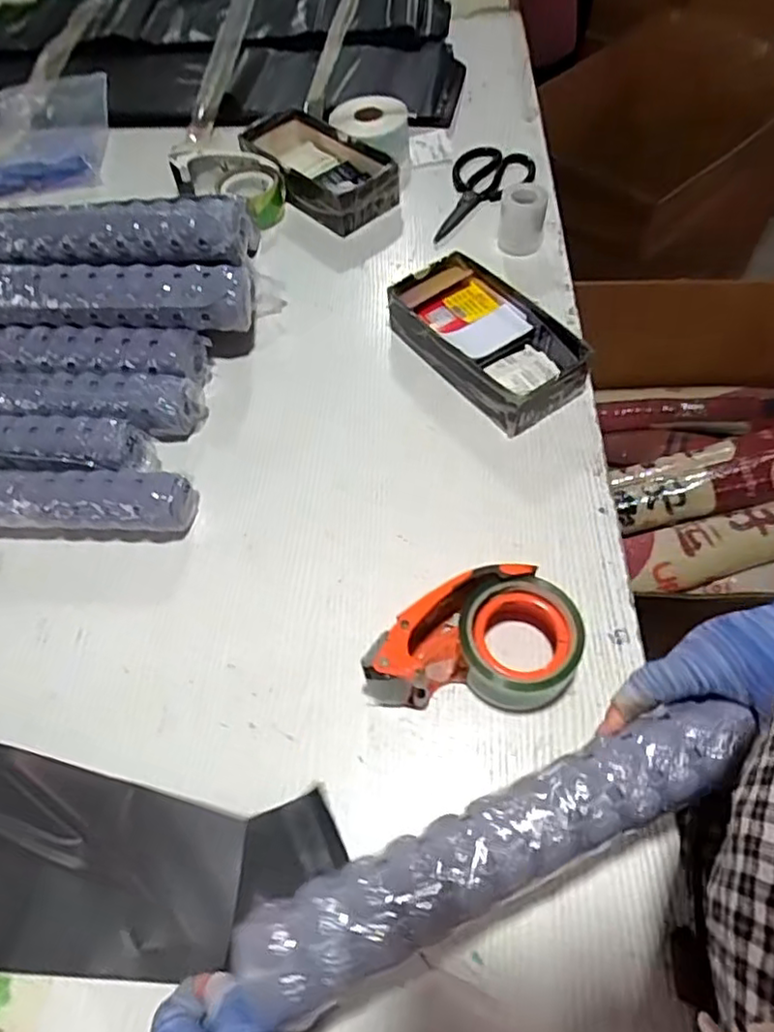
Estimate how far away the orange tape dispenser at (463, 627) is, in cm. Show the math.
Edges: (369, 647), (584, 646)
Real size: about 16.9 cm
Apparent size = sqrt((584 - 369)^2 + (647 - 646)^2) = 215 px
Focal length: about 630 px
Distance from the camera = focal length * real size / apparent size = 630 * 16.9 / 215 = 49.5 cm
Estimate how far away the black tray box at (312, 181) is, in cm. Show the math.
Edges: (254, 124), (389, 211)
Real size: about 21.9 cm
Apparent size = sqrt((389 - 254)^2 + (211 - 124)^2) = 161 px
Distance from the camera = focal length * real size / apparent size = 630 * 21.9 / 161 = 85.7 cm
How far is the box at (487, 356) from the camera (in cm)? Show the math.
Edges: (411, 274), (561, 408)
Real size: about 21.2 cm
Apparent size = sqrt((561 - 411)^2 + (408 - 274)^2) = 201 px
Distance from the camera = focal length * real size / apparent size = 630 * 21.2 / 201 = 66.4 cm
